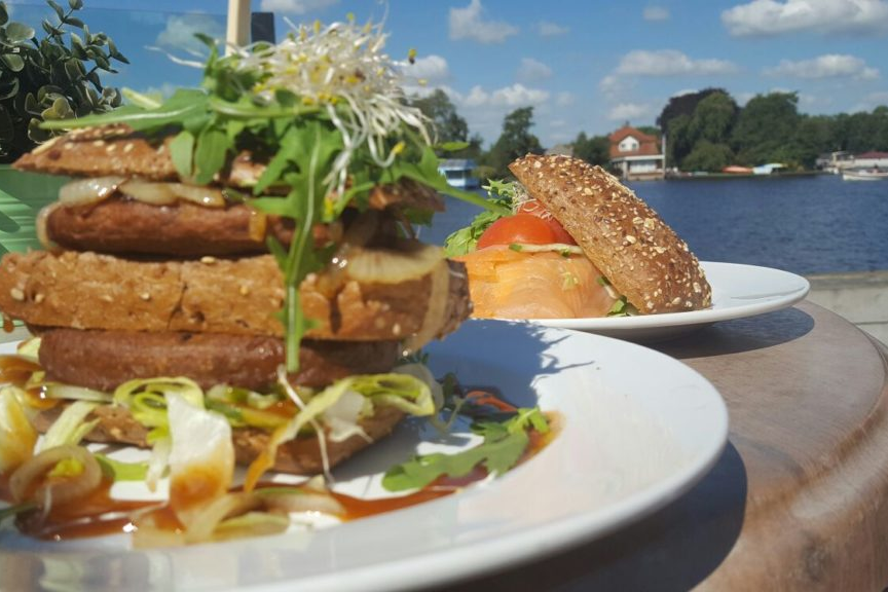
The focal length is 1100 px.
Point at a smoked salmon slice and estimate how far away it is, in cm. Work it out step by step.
Position in the image: (533, 286)
Edges: (470, 278), (613, 298)
Size in the image = √((613 - 470)² + (298 - 278)²) = 144 px
Actual size ≈ 6.8 cm
Depth = focal length · actual size / size in the image = 1100 · 6.8 / 144 = 51.9 cm
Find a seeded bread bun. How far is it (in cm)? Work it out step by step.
Position in the image: (618, 234)
Edges: (529, 154), (704, 307)
Size in the image = √((704 - 529)² + (307 - 154)²) = 232 px
Actual size ≈ 11.0 cm
Depth = focal length · actual size / size in the image = 1100 · 11.0 / 232 = 52.2 cm
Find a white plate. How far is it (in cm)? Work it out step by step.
Position in the image: (724, 303)
Edges: (532, 321), (806, 281)
Size in the image = √((806 - 532)² + (321 - 281)²) = 277 px
Actual size ≈ 11.7 cm
Depth = focal length · actual size / size in the image = 1100 · 11.7 / 277 = 46.5 cm
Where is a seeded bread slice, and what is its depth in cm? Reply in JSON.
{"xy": [215, 297], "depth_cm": 32.0}
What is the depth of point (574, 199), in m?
0.53
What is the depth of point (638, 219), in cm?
52.2
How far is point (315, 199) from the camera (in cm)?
30.0
